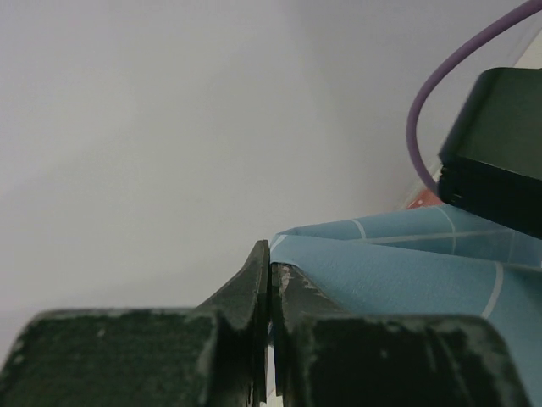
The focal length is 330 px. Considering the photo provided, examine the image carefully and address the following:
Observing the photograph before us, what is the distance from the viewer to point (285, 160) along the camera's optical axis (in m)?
0.535

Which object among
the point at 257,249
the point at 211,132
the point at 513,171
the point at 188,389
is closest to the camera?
the point at 188,389

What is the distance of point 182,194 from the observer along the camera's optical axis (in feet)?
1.686

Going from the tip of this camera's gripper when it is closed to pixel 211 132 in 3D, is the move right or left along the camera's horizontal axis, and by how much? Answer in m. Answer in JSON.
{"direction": "left", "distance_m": 0.093}

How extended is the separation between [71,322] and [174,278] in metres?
0.578

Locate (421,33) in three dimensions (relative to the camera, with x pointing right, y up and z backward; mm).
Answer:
(223, 260, -503)

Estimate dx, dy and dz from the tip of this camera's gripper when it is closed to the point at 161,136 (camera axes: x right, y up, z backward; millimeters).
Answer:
(-162, 114, -322)

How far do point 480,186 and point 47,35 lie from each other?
48.0cm

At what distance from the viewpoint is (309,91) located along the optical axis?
49.5 centimetres

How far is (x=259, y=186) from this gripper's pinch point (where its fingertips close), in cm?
39.7

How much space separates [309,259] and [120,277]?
50.2cm

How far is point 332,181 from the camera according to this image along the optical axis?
1.894ft

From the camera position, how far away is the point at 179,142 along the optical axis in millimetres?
481

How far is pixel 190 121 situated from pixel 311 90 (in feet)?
0.604

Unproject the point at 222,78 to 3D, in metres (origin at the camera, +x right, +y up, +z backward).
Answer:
(-0.075, 0.172, -0.457)

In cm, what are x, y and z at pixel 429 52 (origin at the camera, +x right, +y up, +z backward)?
(24.4, 23.8, -52.0)

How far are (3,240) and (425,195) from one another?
677 mm

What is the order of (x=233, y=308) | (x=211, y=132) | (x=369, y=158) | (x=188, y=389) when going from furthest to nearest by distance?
(x=369, y=158) → (x=211, y=132) → (x=233, y=308) → (x=188, y=389)

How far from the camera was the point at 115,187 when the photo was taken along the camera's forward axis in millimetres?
485

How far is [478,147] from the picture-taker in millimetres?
108

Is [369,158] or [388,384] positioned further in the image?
[369,158]

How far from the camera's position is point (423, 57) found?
1.706 ft

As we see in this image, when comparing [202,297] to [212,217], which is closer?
[212,217]

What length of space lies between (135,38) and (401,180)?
0.488 m

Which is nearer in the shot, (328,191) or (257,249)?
(257,249)

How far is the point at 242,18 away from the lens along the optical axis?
17.04 inches

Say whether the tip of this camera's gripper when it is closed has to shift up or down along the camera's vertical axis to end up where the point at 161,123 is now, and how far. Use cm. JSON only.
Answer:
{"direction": "up", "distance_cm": 13.1}
